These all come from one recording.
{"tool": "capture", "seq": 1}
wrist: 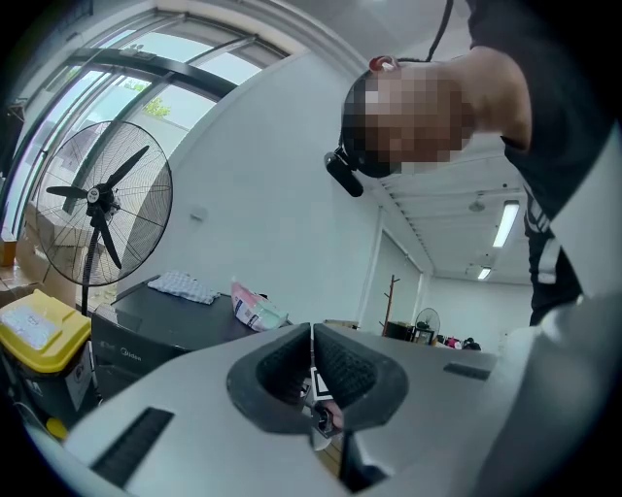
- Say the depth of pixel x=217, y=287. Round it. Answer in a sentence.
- From where the picture was taken, pixel x=217, y=287 is about 1.0 metres away.
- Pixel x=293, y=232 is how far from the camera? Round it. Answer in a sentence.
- Pixel x=293, y=232 is at a depth of 1.3 metres.
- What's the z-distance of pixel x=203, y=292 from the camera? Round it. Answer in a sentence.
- In camera coordinates, pixel x=203, y=292 has a depth of 0.5 metres.
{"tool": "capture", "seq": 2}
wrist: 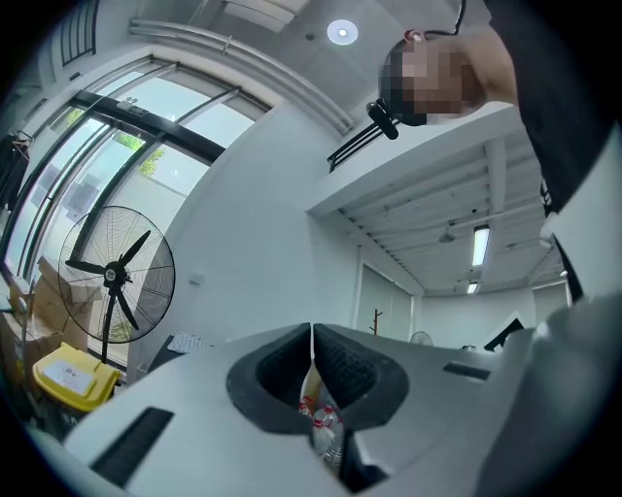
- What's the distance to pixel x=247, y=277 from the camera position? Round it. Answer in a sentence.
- In camera coordinates, pixel x=247, y=277 has a depth of 1.3 metres.
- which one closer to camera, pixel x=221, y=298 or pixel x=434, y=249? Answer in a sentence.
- Of pixel x=221, y=298 and pixel x=434, y=249, the one in front from the camera's view is pixel x=221, y=298.
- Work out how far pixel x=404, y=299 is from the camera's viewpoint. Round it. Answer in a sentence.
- The distance from the camera to pixel x=404, y=299 comes out to 3.6 metres.
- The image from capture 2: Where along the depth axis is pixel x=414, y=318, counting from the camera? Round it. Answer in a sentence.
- The camera is separated from pixel x=414, y=318 by 4.0 metres.
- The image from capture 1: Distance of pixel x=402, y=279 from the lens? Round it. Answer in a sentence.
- The distance between the lens and pixel x=402, y=279 is 3.0 metres.
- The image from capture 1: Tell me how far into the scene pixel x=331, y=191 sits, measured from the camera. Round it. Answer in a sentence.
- The depth of pixel x=331, y=191 is 1.6 metres.
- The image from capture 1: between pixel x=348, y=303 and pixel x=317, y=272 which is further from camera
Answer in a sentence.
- Of pixel x=348, y=303 and pixel x=317, y=272, the one sitting further away is pixel x=348, y=303.
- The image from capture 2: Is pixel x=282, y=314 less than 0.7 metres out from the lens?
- no
